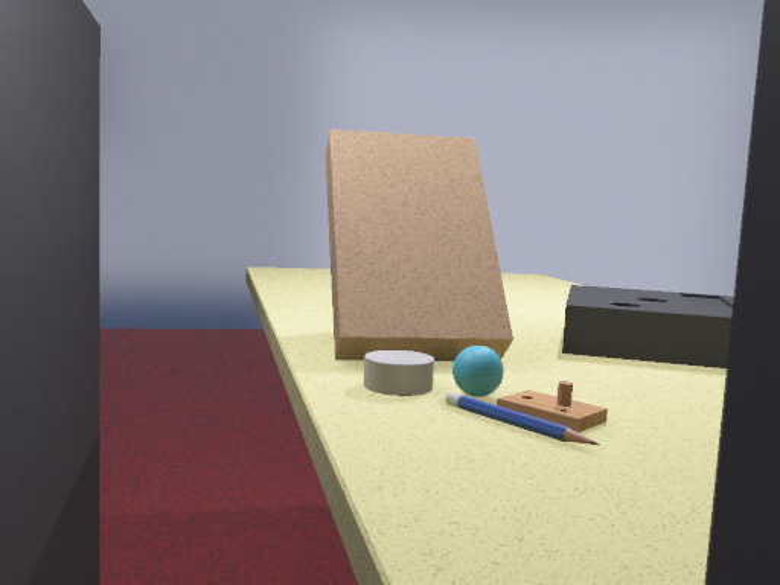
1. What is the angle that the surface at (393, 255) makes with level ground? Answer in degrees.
50
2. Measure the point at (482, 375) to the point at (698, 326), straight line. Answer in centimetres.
29.5
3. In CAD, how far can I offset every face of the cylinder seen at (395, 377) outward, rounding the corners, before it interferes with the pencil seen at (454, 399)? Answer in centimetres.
3.3
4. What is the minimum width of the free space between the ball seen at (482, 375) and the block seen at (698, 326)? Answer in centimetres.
20.2
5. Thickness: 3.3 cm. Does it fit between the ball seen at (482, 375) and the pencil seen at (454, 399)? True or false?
false
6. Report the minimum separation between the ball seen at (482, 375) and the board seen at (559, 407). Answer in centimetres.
1.7
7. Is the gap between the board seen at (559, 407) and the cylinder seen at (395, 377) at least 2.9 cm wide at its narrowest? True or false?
true
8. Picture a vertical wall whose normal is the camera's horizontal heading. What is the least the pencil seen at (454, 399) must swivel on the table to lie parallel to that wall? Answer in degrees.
48
